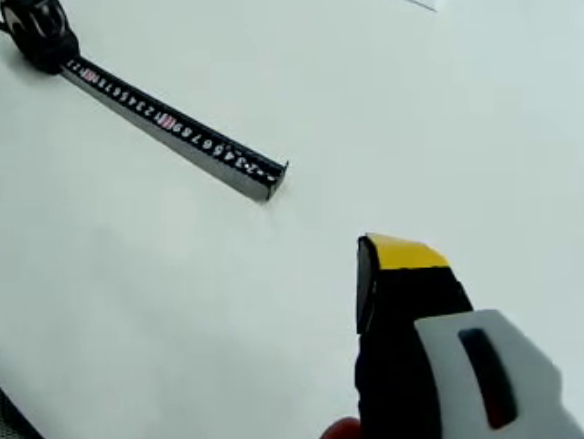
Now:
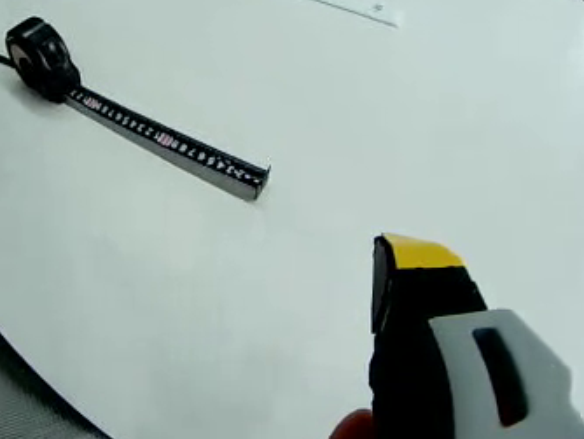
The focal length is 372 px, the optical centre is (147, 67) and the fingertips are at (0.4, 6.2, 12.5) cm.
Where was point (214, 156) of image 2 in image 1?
[222, 145]
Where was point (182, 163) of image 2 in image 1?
[186, 152]
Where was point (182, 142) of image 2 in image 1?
[186, 126]
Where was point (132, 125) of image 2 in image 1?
[130, 102]
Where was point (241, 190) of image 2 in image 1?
[253, 189]
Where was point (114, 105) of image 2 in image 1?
[112, 79]
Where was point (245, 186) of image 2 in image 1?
[257, 184]
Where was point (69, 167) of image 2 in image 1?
[57, 147]
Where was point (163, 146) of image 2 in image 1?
[164, 129]
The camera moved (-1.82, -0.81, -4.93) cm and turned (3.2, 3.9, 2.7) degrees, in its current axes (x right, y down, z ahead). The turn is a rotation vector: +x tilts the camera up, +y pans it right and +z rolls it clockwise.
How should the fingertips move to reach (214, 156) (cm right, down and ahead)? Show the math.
Same point in image 1: (222, 145)
Lens distortion: small
Corrected for the turn = (222, 145) rotated by (-3.2, -3.9, -2.7) degrees = (201, 163)
Parallax in x = 201 − 214 = -13 px
Pixels from centre = 201 − 147 = 54 px
Depth = (focal length × move right − pixels from centre × move ahead) ÷ parallax = (372 × (-1.82) − 54 × (-4.93)) ÷ (-13) = (-677.04 − (-266.22)) ÷ (-13) = -410.82 ÷ (-13) = 31.6 cm
Right of the camera ≈ 5.9 cm
Down from the camera ≈ 7.8 cm
From the fingertips = (right, down, depth) − fingertips = (5.9, 7.8, 31.6) − (0.4, 6.2, 12.5) = (5.5, 1.6, 19.1) cm
Between the fingers? no
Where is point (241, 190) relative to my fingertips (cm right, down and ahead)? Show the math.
Same point in image 1: (253, 189)
Lens distortion: too large to triangulate
Depth by eye ≈ 29.6 cm
Right of the camera ≈ 8.0 cm
Down from the camera ≈ 10.4 cm
From the fingertips = (right, down, depth) − fingertips = (8.0, 10.4, 29.6) − (0.4, 6.2, 12.5) = (7.6, 4.2, 17.1) cm
Between the fingers? no
